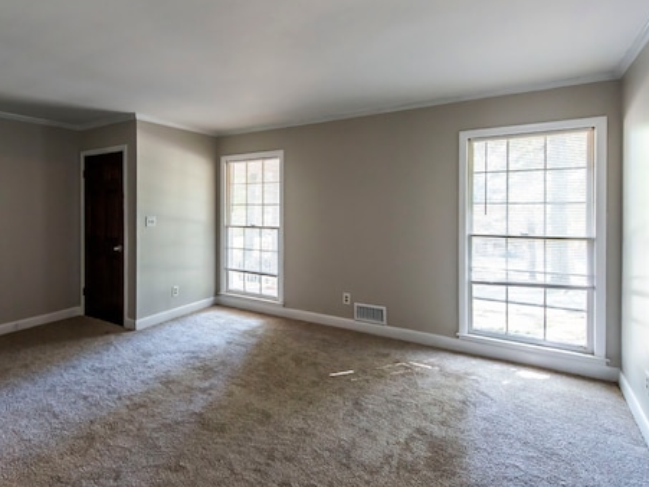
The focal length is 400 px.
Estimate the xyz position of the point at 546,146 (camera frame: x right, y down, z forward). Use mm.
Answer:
(1934, -863, 3813)

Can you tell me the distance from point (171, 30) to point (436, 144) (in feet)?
9.10

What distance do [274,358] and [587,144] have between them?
3.30 meters

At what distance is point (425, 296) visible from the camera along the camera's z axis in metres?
4.30

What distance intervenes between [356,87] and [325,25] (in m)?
1.28

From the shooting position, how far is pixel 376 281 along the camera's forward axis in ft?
15.0

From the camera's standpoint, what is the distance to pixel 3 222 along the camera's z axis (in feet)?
13.3

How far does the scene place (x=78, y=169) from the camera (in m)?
4.81

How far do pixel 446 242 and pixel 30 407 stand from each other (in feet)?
12.6

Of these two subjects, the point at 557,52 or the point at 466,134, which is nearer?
the point at 557,52

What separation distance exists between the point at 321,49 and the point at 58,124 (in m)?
3.73

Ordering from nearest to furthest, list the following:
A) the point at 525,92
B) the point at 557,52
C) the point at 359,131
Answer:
the point at 557,52 < the point at 525,92 < the point at 359,131

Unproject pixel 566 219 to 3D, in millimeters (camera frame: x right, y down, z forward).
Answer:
(2063, -205, 3743)

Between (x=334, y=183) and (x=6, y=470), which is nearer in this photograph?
(x=6, y=470)

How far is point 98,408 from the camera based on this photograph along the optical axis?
2.63m

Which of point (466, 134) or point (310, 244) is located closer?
point (466, 134)

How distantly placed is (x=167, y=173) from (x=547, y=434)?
443 centimetres

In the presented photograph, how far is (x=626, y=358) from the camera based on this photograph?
3.36 meters

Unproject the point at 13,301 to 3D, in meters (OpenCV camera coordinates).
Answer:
(-3.60, 0.68, 4.16)

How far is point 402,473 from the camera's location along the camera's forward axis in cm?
219

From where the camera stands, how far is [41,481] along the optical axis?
6.14 feet

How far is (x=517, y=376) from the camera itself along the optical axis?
359 centimetres

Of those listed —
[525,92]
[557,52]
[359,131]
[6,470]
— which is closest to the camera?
[6,470]
